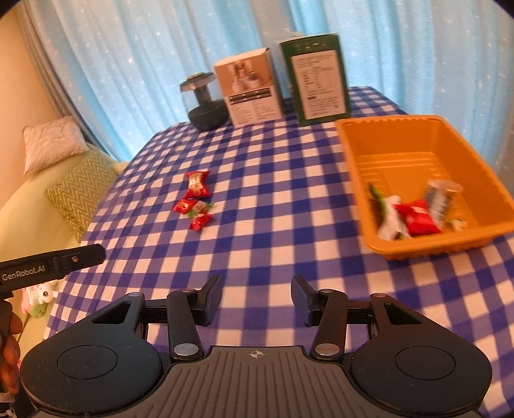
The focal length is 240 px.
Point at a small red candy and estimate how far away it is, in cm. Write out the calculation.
Position in the image: (200, 219)
Endpoints: (192, 229), (206, 213)
Apparent span = sqrt((206 - 192)^2 + (229 - 213)^2) = 21 px
Real span ≈ 3.3 cm
Depth = focal length * real span / apparent span = 240 * 3.3 / 21 = 37.7 cm
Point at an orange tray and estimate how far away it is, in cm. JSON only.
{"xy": [393, 153], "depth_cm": 36.6}
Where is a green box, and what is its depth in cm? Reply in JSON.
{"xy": [314, 64], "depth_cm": 40.6}
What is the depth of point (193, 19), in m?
0.619
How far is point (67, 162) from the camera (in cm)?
103.2
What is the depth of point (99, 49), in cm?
77.9
